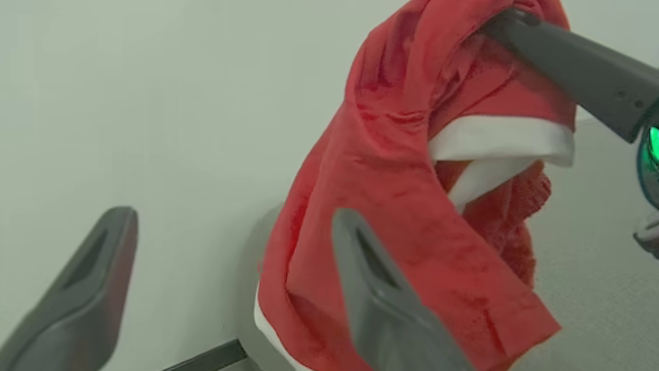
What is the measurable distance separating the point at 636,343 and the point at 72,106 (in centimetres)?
61.3

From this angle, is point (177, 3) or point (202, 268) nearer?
point (177, 3)

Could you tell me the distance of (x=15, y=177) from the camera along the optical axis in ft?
1.685

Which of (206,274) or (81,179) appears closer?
(81,179)

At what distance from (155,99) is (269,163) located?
21.9 cm

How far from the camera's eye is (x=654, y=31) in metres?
1.385

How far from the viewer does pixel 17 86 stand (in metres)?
0.486

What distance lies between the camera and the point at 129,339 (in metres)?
0.702

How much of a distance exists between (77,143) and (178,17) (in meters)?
0.196

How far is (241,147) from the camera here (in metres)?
0.717

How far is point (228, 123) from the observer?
2.257 feet

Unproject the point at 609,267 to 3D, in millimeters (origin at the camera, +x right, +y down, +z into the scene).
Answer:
(292, 88, 578)

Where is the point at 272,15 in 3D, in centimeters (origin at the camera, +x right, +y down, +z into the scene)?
(-7.7, -23.0, 67.5)

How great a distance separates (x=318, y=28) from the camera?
73.6cm

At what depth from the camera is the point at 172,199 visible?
66.9 cm

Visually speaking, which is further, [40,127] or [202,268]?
[202,268]

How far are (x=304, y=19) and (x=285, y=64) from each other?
0.217 ft

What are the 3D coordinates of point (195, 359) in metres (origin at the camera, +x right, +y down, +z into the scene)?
(-0.225, 0.299, 0.808)

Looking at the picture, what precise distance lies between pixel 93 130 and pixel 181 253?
0.778ft

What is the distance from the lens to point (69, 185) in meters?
0.561

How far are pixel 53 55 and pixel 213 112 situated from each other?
8.80 inches
